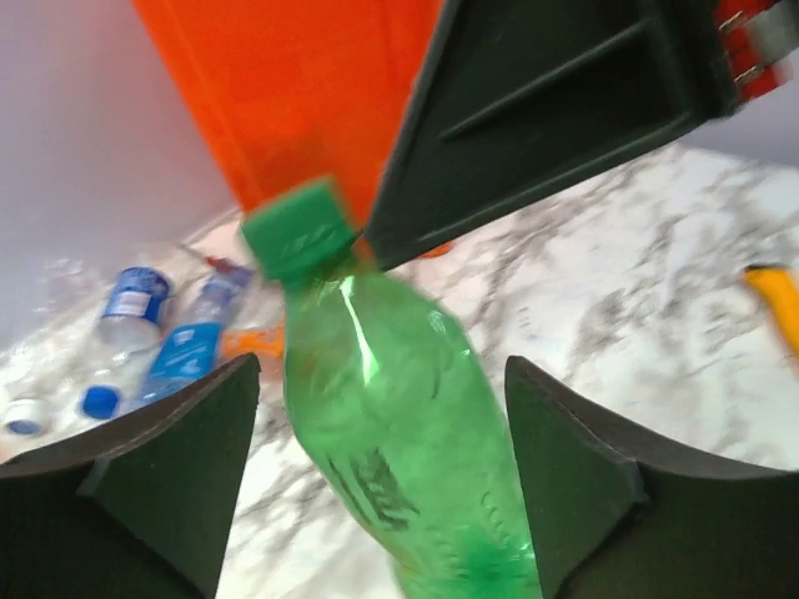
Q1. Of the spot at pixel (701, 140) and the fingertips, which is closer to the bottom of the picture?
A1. The fingertips

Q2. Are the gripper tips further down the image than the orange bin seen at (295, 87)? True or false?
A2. True

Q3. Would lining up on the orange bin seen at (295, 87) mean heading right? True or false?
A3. False

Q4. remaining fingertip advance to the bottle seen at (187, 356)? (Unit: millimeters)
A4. 168 mm

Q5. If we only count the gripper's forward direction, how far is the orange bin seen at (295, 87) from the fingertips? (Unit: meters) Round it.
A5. 0.33 m

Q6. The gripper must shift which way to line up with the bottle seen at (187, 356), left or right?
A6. Left

